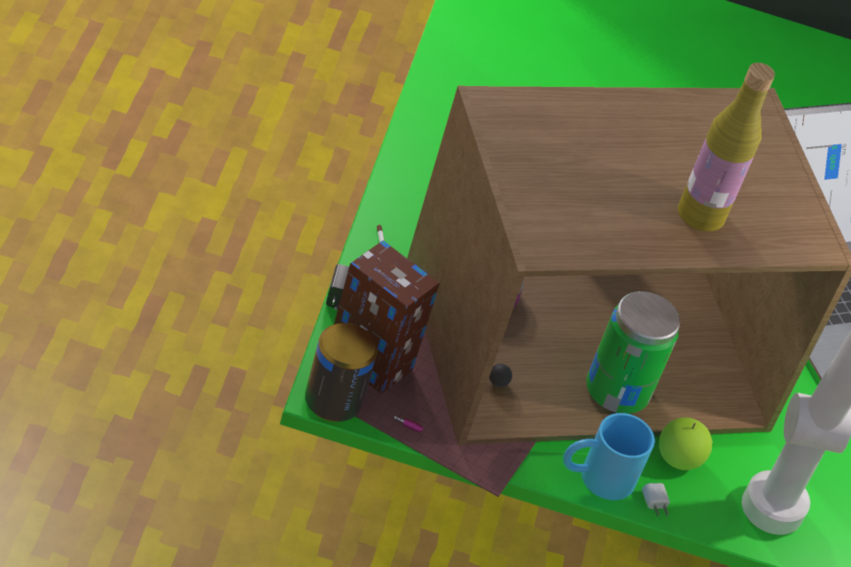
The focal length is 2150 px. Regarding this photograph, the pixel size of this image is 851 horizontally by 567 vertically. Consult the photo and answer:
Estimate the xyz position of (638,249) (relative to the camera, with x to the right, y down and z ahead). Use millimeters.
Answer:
(251, -40, 2530)

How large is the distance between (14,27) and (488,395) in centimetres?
203.6

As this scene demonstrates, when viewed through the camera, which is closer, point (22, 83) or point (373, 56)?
point (22, 83)

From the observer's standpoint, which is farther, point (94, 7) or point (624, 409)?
point (94, 7)

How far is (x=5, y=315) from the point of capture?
12.777 feet

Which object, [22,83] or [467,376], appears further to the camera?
[22,83]

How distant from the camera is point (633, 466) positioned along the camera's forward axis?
2.640 metres

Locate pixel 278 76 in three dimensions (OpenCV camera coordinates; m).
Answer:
(-0.307, -0.433, 4.494)

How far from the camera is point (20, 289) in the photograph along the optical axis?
3.945 m

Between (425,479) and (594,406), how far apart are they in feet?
3.628

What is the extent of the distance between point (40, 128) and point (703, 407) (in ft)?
6.174

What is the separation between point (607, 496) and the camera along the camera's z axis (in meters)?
2.681

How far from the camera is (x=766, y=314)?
2.804m

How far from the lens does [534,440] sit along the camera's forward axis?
2.720 m

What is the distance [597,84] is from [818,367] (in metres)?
0.595

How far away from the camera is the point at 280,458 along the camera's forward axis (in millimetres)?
3802

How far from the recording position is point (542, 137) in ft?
8.628
